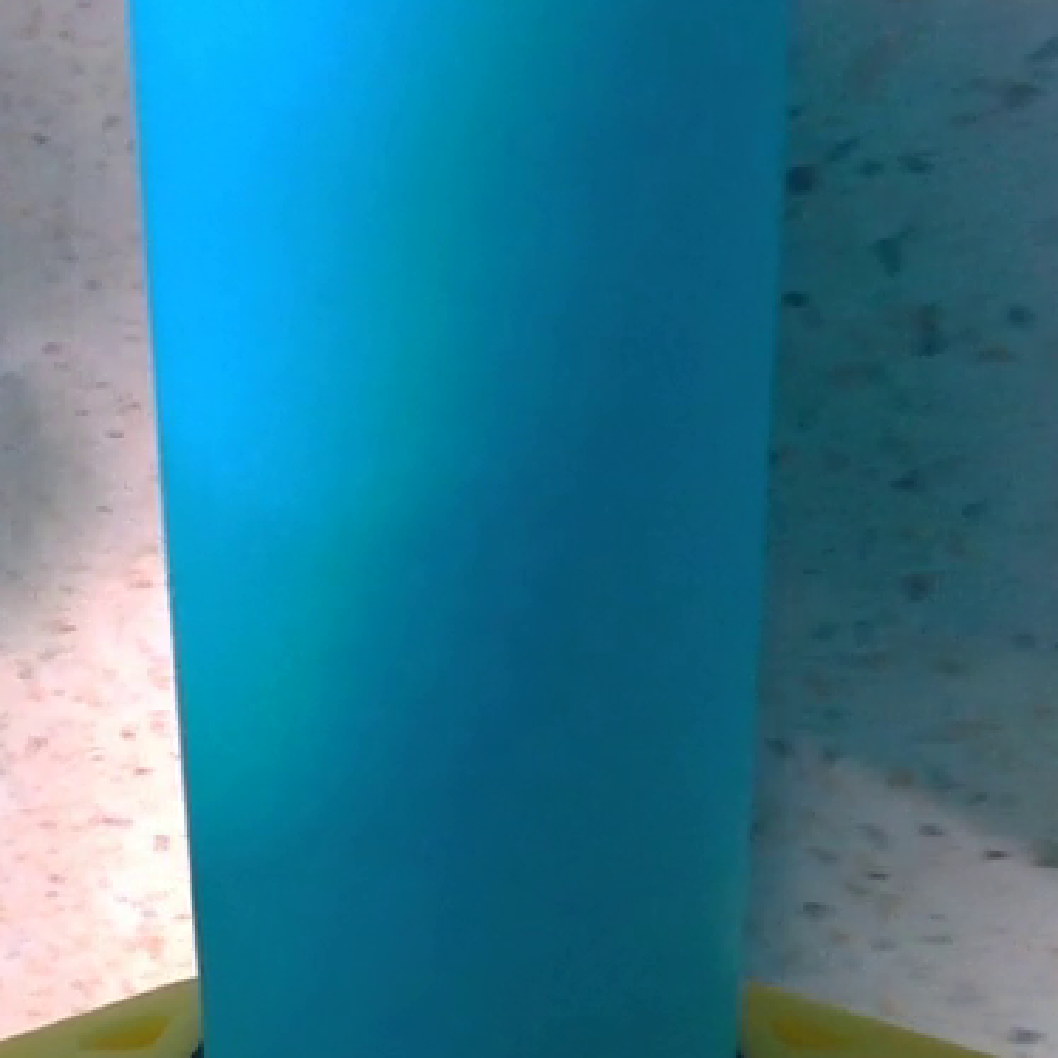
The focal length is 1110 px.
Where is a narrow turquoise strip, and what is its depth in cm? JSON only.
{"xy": [462, 182], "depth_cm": 5.6}
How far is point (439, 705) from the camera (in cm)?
6.1
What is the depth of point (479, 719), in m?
0.061
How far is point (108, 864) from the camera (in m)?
0.231
